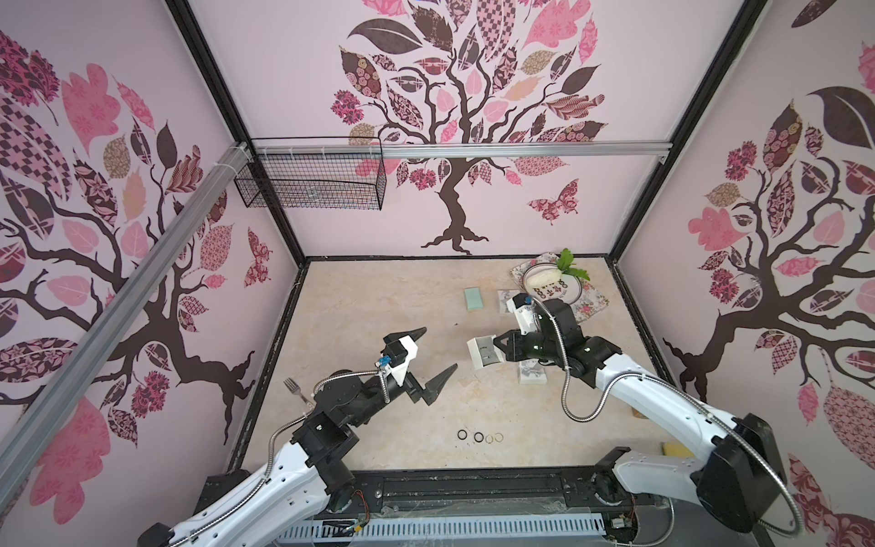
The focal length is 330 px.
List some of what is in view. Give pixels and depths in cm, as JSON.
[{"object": "mint green box lid", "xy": [473, 301], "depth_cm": 107.4}, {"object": "black base rail", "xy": [546, 491], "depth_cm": 76.3}, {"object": "black wire basket", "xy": [326, 173], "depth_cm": 96.9}, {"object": "black corner frame post", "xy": [668, 166], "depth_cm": 96.7}, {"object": "white toy radish", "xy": [564, 261], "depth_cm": 116.8}]
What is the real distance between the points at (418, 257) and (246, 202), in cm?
56.3
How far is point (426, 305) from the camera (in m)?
1.096
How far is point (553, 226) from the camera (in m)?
1.196
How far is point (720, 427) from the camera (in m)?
0.431
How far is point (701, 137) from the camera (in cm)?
88.2
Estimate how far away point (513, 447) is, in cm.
81.8
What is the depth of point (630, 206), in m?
1.130
